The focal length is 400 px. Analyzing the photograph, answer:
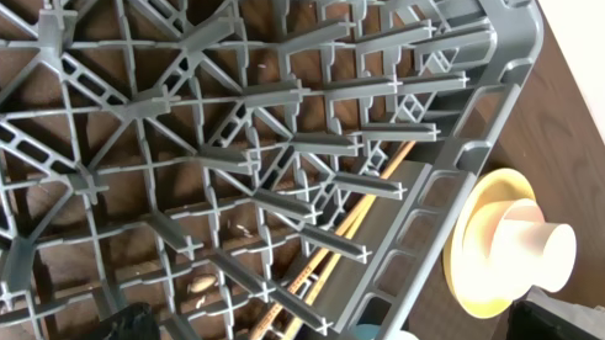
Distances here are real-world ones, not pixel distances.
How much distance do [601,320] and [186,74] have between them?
1.890ft

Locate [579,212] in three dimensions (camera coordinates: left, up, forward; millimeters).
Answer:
(-463, -71, 633)

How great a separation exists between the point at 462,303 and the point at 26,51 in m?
0.458

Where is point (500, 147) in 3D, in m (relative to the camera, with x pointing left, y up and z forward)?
(-0.255, 0.029, 0.497)

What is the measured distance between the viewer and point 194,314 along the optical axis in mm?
294

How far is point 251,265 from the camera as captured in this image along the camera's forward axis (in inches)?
12.52

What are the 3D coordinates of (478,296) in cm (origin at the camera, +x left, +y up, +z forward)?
(-21.0, -15.1, 45.9)

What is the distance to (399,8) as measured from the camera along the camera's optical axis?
1.194 ft

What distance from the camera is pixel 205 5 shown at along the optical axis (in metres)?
0.284

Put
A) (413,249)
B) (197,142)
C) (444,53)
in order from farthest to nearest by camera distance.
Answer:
(444,53) → (413,249) → (197,142)

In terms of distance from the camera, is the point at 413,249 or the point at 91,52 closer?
the point at 91,52

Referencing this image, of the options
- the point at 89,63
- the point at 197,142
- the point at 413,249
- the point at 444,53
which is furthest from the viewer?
the point at 444,53

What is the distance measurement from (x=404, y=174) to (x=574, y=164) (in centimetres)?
42.9

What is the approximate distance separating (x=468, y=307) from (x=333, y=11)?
1.176 feet

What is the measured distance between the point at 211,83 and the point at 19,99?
4.36 inches

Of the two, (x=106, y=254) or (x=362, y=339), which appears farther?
(x=362, y=339)

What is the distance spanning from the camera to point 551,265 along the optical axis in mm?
406

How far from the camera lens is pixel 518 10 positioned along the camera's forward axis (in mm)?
345

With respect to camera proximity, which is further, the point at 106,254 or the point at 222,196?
the point at 222,196

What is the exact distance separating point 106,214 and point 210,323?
0.112 m

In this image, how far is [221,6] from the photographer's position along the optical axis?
0.929ft

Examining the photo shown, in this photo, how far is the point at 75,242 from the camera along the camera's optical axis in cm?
24.9

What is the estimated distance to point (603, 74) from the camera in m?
0.555
